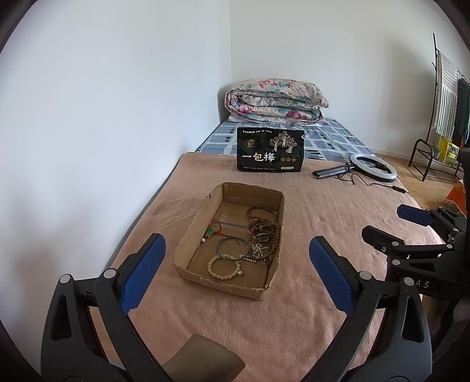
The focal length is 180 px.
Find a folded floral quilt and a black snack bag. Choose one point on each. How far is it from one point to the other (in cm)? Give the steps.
Folded floral quilt: at (276, 101), depth ≈ 112.3 cm
Black snack bag: at (270, 150), depth ≈ 59.0 cm
Difference across the image ≈ 48.1 cm
Depth difference = 112.3 − 59.0 = 53.3 cm
Distance = √(difference across the image² + depth difference²) = √(48.1² + 53.3²) = 71.8 cm
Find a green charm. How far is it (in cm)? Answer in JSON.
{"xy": [212, 231], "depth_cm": 39.5}
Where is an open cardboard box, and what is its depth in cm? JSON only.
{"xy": [191, 232], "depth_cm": 33.9}
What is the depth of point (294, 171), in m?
0.62
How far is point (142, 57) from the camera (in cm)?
35.2
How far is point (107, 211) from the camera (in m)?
0.33
